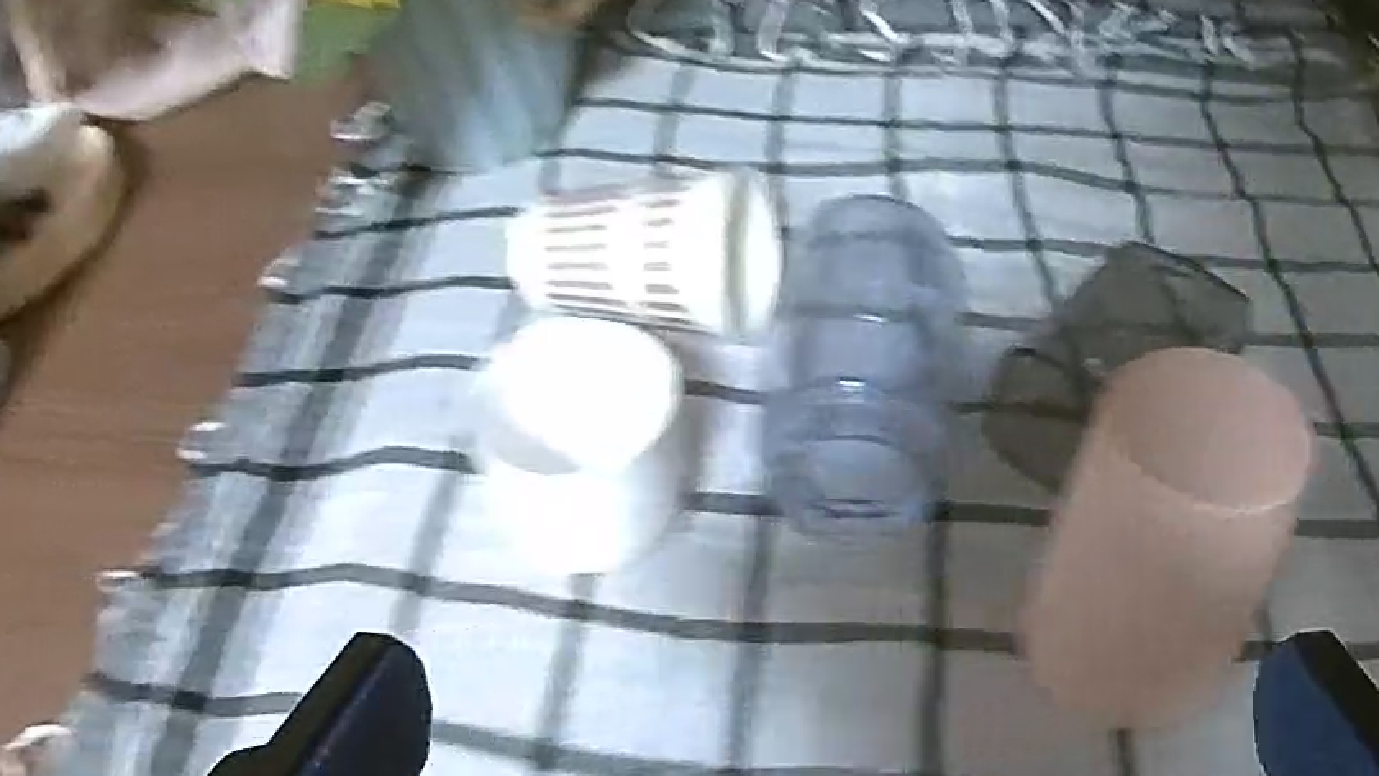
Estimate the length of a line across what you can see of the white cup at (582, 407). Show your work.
Actual size ≈ 8.3 cm
Edge pixels: (582, 319), (582, 571)
Size in the image = 571 - 319 = 252 px
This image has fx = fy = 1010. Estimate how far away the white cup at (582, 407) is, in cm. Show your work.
Depth = focal length · actual size / size in the image = 1010 · 8.3 / 252 = 33.3 cm
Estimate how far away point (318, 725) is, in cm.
8.3
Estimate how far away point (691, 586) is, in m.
0.327
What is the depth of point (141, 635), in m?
0.298
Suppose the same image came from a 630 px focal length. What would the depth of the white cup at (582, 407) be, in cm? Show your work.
Depth = focal length · actual size / size in the image = 630 · 8.3 / 252 = 20.8 cm
